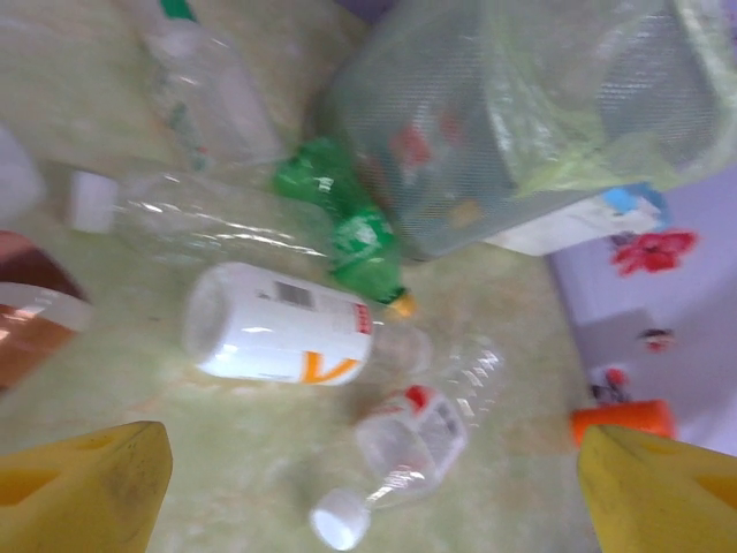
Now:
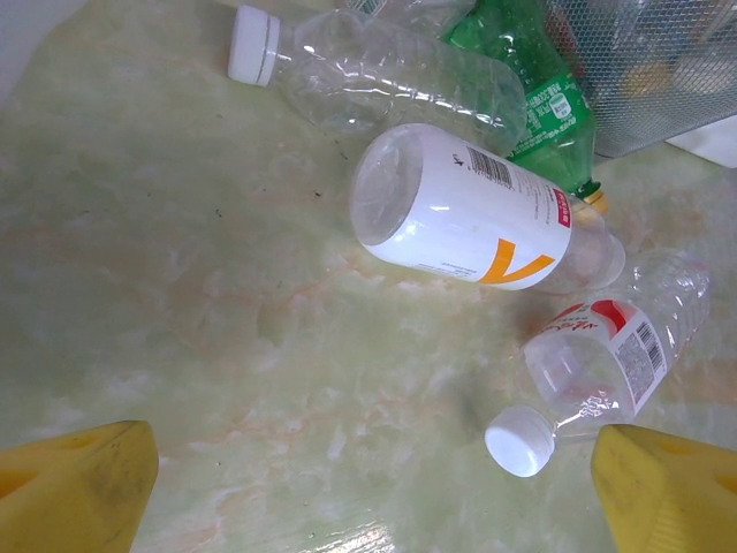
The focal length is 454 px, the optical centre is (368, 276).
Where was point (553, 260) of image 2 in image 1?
[356, 361]
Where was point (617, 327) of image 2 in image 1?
[419, 409]
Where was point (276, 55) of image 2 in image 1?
[114, 210]
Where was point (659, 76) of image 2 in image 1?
[439, 208]
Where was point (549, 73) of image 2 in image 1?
[355, 208]
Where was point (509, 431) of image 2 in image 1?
[329, 512]
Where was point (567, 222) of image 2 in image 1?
[365, 330]
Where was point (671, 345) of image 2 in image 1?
[471, 416]
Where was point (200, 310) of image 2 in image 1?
[32, 438]
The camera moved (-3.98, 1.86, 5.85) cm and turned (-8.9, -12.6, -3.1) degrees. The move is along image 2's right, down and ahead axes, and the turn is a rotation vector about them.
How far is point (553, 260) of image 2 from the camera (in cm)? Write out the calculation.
Same point in image 1: (356, 361)
Lens distortion: small
Corrected for the turn = (356, 361) rotated by (8.9, 12.6, 3.1) degrees = (454, 292)
Parallax in x = 454 - 553 = -99 px
Pixels from centre = 454 - 368 = 86 px
Depth = (focal length * move right - pixels from centre * move ahead) / parallax = (454 * (-3.98) - 86 * 5.85) / (-99) = (-1806.92 - 503.1) / (-99) = -2310.02 / (-99) = 23.3 cm
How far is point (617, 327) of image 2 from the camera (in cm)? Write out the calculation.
Same point in image 1: (419, 409)
Lens distortion: small
Corrected for the turn = (419, 409) rotated by (8.9, 12.6, 3.1) degrees = (515, 345)
Parallax in x = 515 - 617 = -102 px
Pixels from centre = 515 - 368 = 147 px
Depth = (focal length * move right - pixels from centre * move ahead) / parallax = (454 * (-3.98) - 147 * 5.85) / (-102) = (-1806.92 - 859.95) / (-102) = -2666.87 / (-102) = 26.1 cm
